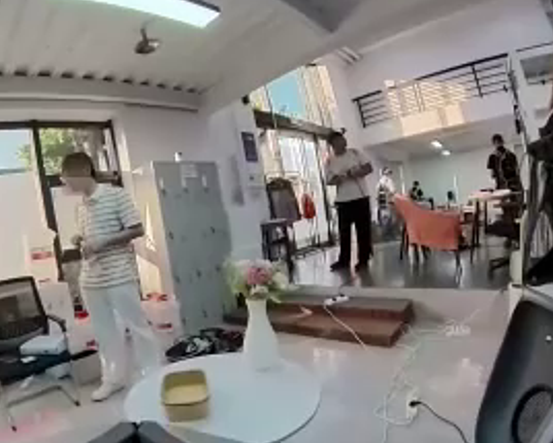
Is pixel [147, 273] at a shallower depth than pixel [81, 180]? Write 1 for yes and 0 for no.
0
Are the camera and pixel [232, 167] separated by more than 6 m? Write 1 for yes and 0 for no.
0
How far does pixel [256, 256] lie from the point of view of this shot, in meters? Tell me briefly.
The depth of pixel [256, 256] is 3.76 m.
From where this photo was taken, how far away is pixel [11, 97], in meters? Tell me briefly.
In this image, the depth of pixel [11, 97] is roughly 2.05 m.
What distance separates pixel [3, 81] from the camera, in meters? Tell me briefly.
The estimated depth of pixel [3, 81] from the camera is 1.96 m.
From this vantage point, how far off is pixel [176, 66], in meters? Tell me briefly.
The estimated depth of pixel [176, 66] from the camera is 3.09 m.
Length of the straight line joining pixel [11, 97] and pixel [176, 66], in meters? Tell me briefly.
The 3D distance between pixel [11, 97] and pixel [176, 66] comes to 1.68 m.
